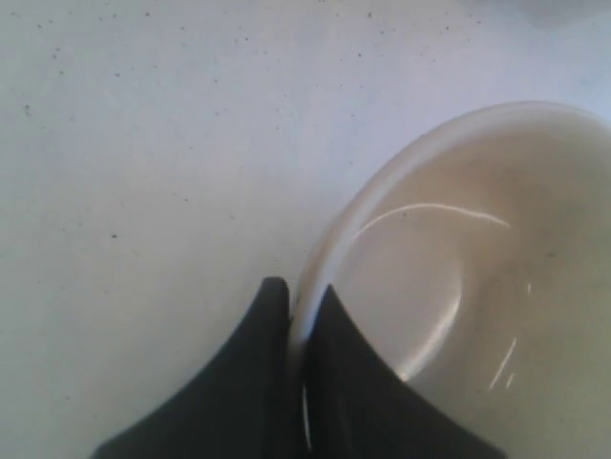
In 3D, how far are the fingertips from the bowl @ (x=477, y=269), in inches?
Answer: 3.2 inches.
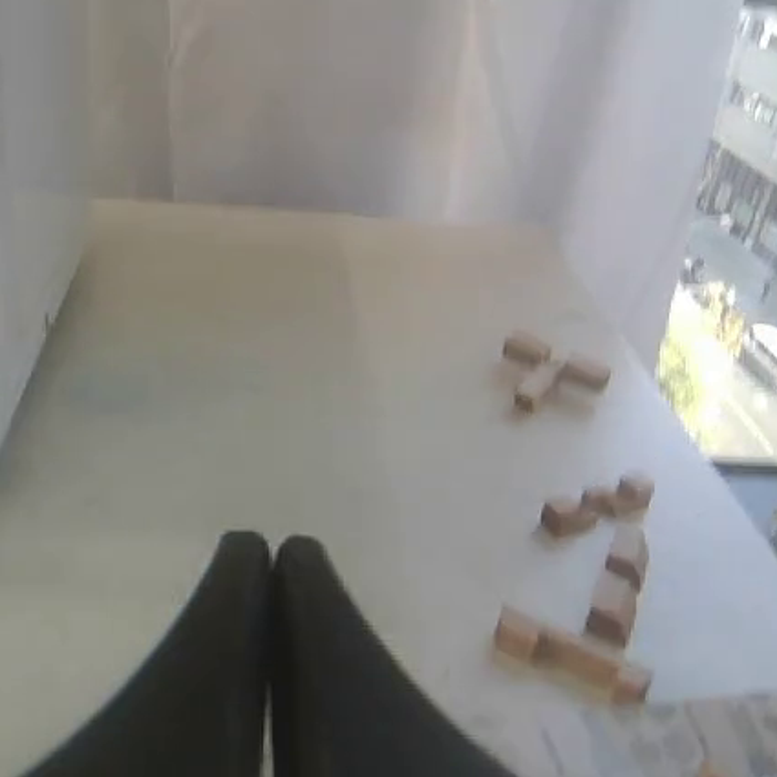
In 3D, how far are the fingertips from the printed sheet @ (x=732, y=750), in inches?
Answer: 10.8 inches.
